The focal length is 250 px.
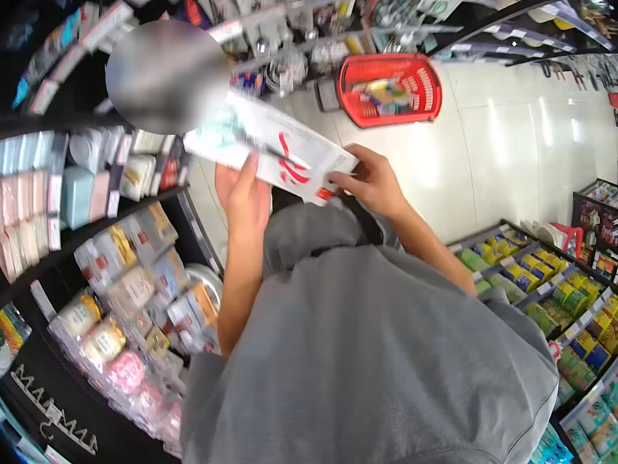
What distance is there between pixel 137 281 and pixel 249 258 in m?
0.75

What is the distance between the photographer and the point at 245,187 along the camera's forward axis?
28.9 cm

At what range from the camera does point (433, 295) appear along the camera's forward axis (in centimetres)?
21.2

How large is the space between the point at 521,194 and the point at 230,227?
7.462 ft

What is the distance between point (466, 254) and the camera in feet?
4.22

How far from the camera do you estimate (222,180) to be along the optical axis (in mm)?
307

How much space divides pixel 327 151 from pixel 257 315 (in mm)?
226

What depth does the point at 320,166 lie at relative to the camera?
332mm

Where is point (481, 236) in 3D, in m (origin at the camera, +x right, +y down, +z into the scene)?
(1.153, 0.028, 1.357)

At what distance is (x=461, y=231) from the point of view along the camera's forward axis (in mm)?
1446

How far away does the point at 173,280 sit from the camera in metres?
1.03

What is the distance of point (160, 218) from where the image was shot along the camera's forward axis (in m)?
1.05

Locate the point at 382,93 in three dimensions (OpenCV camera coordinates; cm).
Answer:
(35.3, -69.2, 104.7)

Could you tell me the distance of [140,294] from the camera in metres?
0.77

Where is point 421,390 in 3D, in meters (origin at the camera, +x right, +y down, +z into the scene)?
(0.084, 0.121, 0.145)
